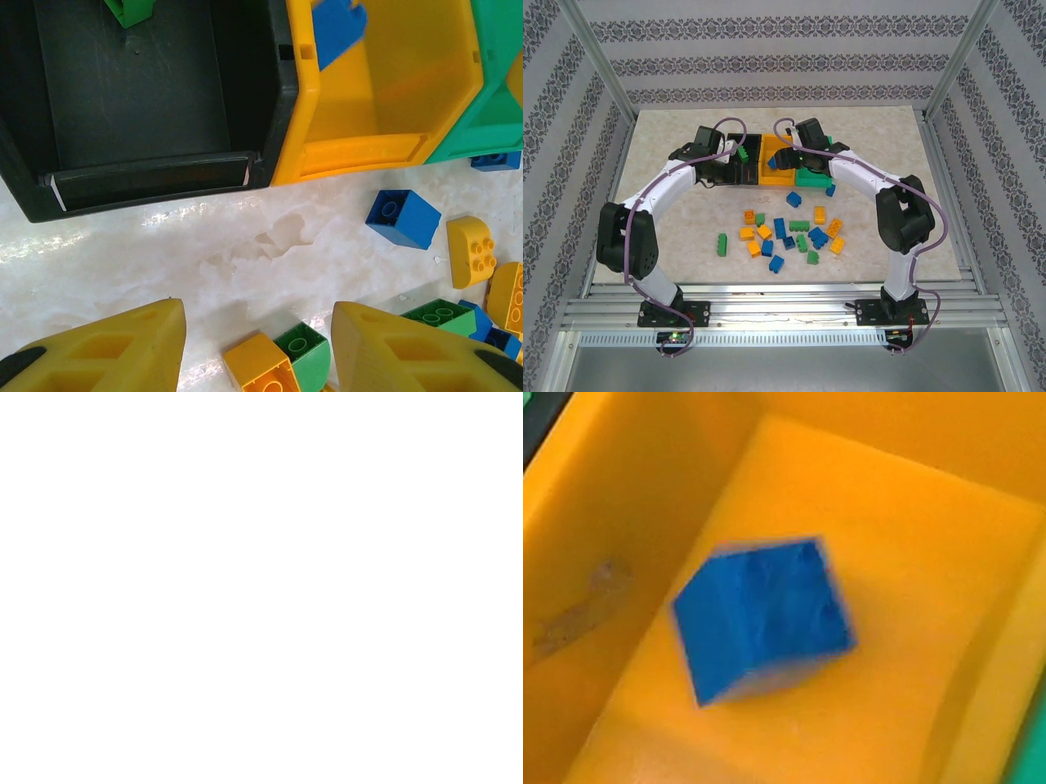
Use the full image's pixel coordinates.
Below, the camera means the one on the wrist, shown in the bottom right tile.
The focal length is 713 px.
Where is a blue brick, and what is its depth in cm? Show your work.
Pixel: (761, 620)
Opposite edges: (680, 636), (839, 594)
Size in the image = sqrt((839 - 680)^2 + (636 - 594)^2) = 164 px
Physical size: about 4.4 cm
Distance from the camera = focal length * physical size / size in the image = 713 * 4.4 / 164 = 19.1 cm
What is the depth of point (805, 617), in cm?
18.2
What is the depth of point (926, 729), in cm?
20.2
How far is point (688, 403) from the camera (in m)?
0.20
